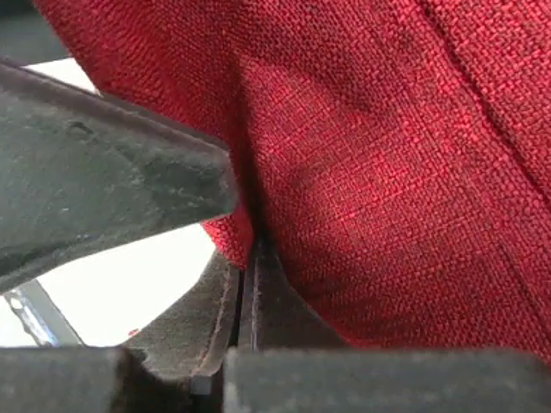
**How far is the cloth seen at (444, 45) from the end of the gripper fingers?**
~8.4 cm

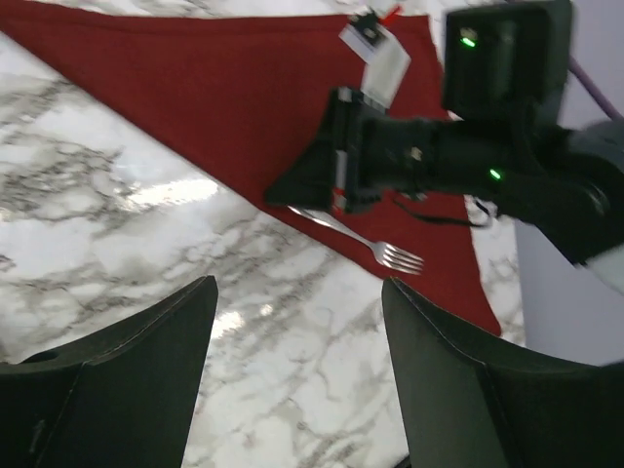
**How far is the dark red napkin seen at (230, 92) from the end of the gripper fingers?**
~25.5 cm

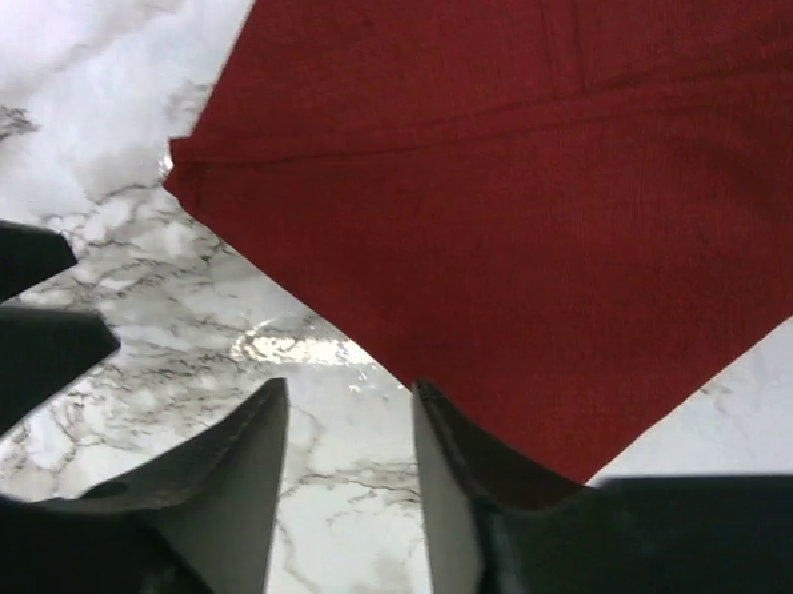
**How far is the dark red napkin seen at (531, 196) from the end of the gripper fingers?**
~10.7 cm

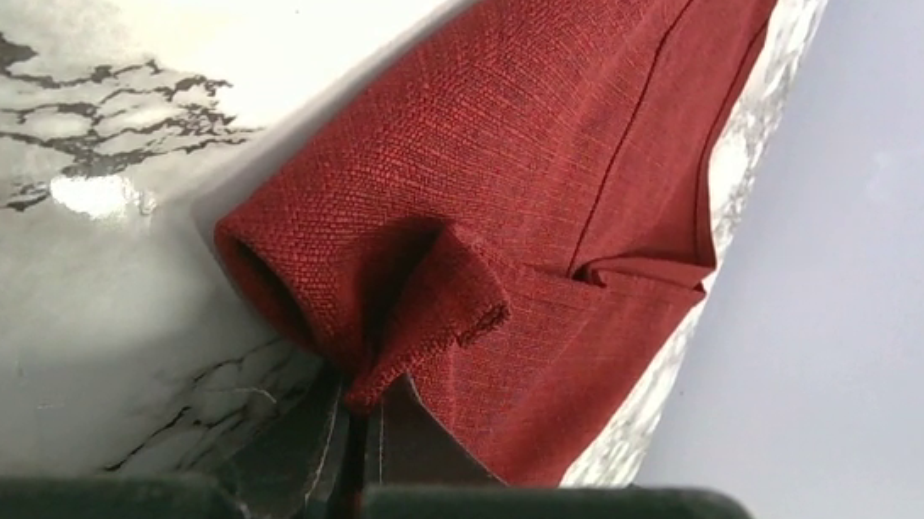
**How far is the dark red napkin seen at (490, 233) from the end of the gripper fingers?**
~5.1 cm

